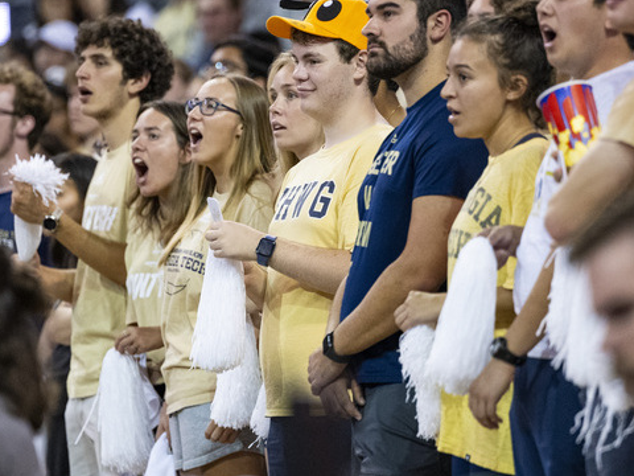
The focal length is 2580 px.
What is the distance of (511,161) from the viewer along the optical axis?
733 centimetres

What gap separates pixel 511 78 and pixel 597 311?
4115mm

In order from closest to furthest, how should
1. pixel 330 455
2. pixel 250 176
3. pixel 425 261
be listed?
pixel 330 455 → pixel 425 261 → pixel 250 176

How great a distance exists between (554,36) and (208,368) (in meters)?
2.09

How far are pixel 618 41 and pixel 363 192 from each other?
154 cm

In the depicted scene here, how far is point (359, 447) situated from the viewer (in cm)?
811

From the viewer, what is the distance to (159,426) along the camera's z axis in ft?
33.4

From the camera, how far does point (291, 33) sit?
9.39 metres

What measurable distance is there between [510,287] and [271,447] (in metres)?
1.59

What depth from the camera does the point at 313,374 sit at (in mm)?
8291

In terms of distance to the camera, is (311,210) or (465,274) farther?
(311,210)

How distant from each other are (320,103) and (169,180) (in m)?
1.63

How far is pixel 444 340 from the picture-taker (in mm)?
6849

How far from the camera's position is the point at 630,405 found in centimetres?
579

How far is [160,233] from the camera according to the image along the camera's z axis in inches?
411

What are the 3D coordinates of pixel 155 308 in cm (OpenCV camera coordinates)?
(-65, 28, 1035)

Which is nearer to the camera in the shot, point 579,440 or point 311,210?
point 579,440

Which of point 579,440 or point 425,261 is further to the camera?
point 425,261

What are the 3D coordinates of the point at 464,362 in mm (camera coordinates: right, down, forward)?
(389, 330, 6815)

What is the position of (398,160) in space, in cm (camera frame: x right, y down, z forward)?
(25, -24, 803)

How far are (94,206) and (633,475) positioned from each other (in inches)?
222

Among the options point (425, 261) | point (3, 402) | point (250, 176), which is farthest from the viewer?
point (250, 176)

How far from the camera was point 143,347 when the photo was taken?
403 inches
